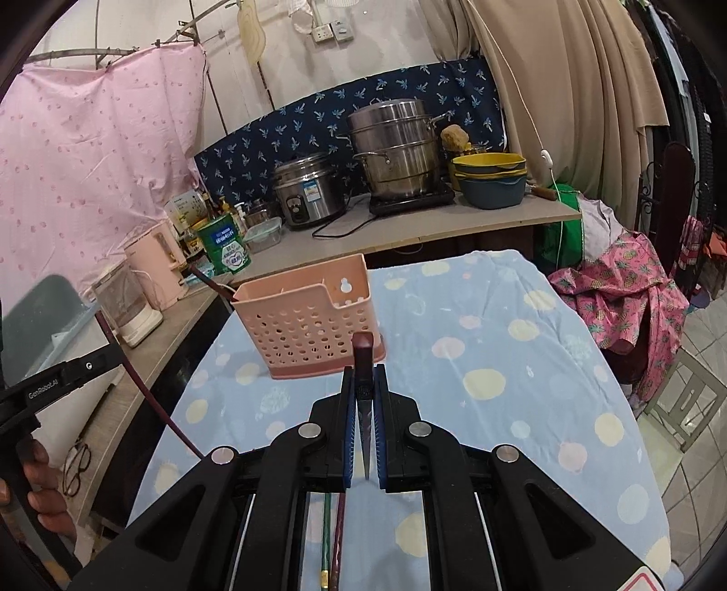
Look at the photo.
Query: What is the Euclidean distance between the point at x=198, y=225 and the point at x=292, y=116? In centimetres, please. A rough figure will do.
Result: 64
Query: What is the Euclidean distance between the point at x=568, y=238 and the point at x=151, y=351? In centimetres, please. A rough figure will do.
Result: 122
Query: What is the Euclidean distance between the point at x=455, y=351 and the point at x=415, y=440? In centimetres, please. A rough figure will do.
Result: 33
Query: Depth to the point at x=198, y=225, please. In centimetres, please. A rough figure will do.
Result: 108
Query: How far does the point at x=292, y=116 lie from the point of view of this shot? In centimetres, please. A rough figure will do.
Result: 99
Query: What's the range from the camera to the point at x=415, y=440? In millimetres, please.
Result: 69
